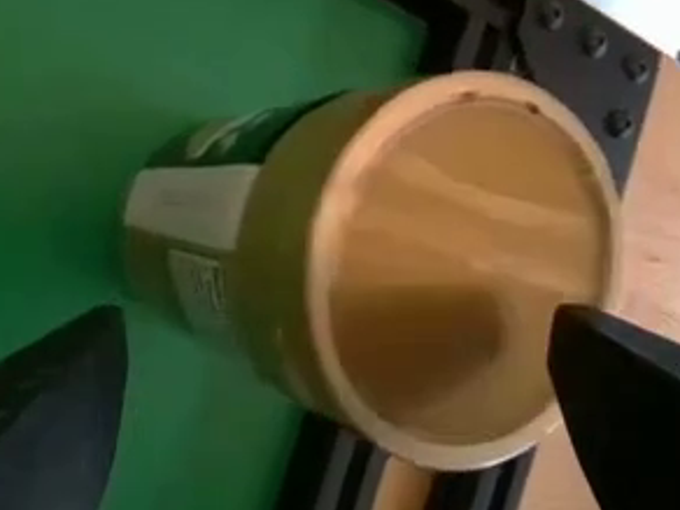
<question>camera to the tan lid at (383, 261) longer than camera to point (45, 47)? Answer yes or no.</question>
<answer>no</answer>
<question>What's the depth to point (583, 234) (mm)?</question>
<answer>125 mm</answer>
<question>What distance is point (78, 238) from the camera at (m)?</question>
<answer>0.196 m</answer>
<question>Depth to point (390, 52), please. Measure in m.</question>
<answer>0.238 m</answer>
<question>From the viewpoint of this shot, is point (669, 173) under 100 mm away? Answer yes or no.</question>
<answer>no</answer>
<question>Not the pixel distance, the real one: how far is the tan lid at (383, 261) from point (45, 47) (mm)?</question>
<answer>126 mm</answer>
